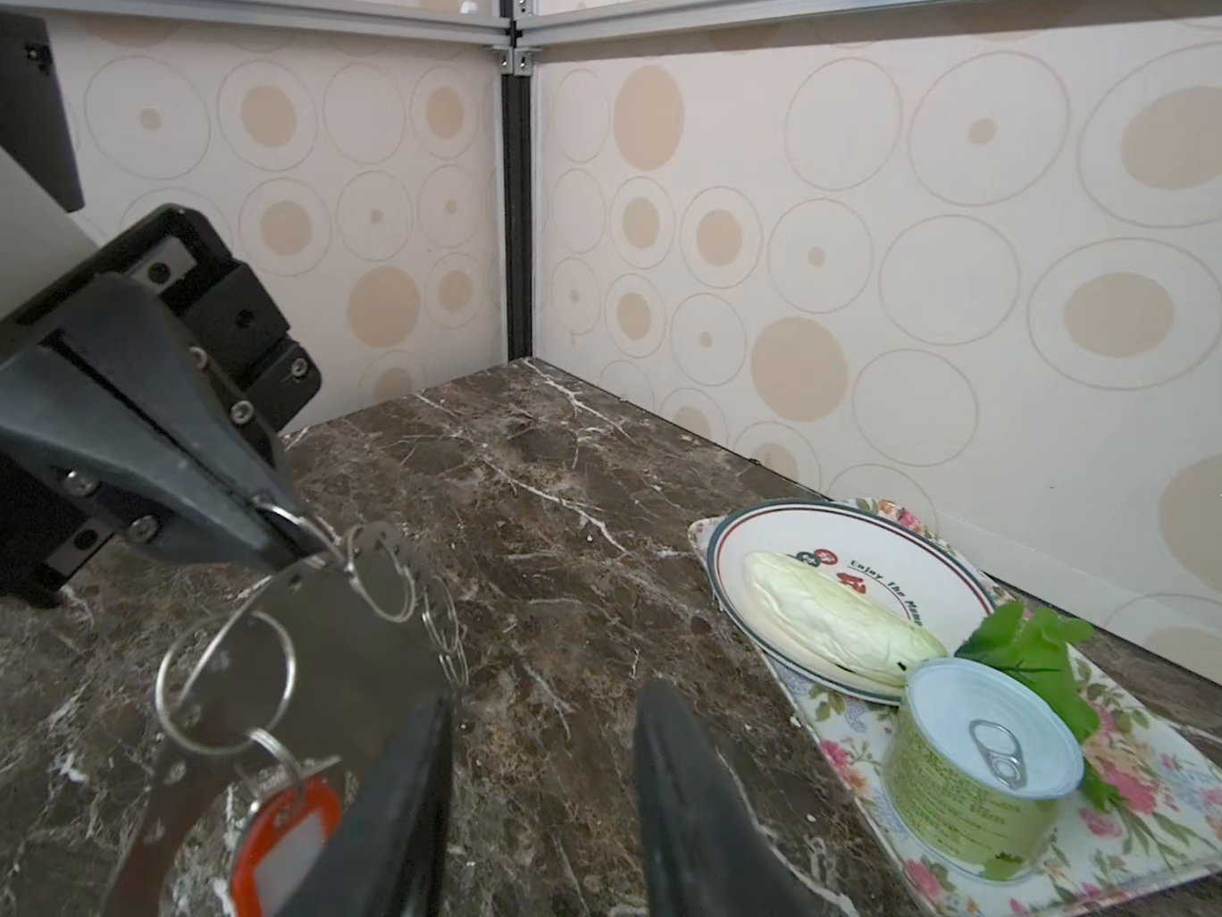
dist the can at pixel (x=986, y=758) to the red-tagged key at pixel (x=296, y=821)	33.0 cm
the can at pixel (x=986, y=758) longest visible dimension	9.3 cm
